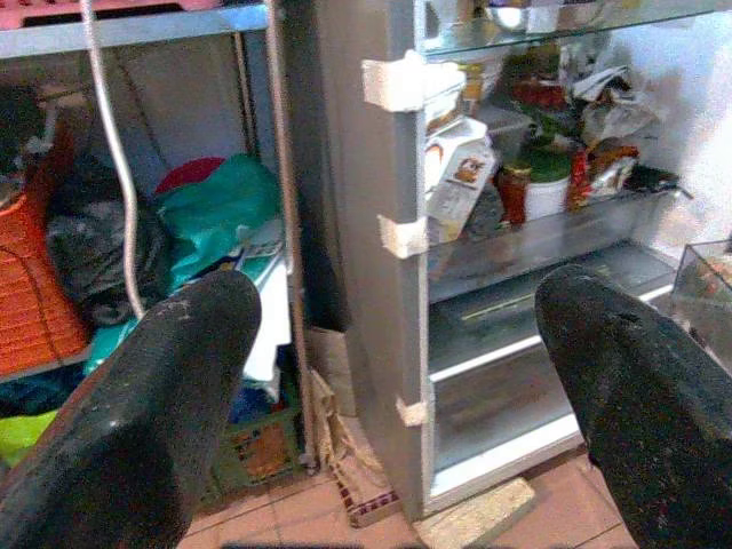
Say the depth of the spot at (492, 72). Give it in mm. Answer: 708 millimeters
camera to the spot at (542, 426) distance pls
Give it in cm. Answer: 81.0 centimeters
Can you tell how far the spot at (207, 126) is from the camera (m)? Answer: 0.855 meters
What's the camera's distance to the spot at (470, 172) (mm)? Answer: 600 millimeters
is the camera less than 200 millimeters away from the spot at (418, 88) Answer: no
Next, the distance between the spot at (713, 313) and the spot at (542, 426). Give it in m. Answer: 0.333 meters
